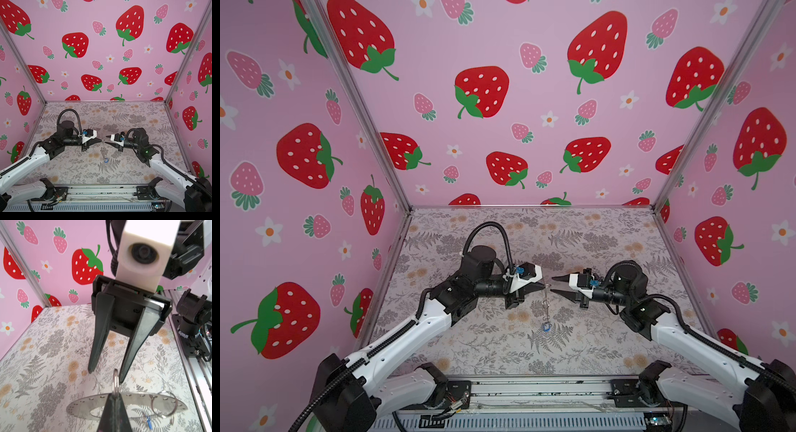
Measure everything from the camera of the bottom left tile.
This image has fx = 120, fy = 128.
Query: whats the distance gripper tips -> the blue key near (x=148, y=421)
(in centimetres) Number only.
Result: 26.4
